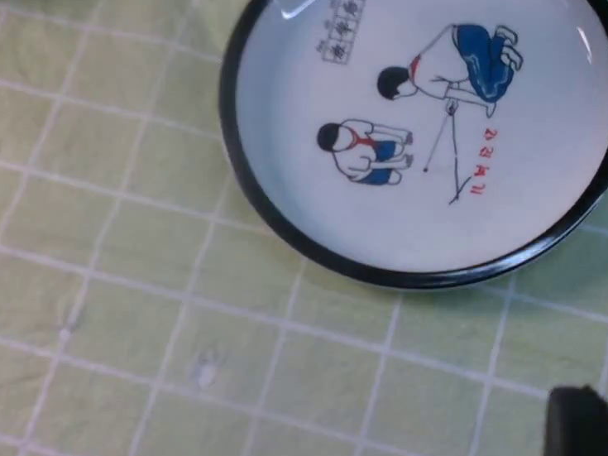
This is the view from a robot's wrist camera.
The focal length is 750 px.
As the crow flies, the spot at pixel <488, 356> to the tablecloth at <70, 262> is 0.199 metres.
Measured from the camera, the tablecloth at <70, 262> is 0.371 metres away.
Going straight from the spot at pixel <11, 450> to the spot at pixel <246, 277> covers 0.126 metres.
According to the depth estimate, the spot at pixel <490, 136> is 0.347 metres from the camera.
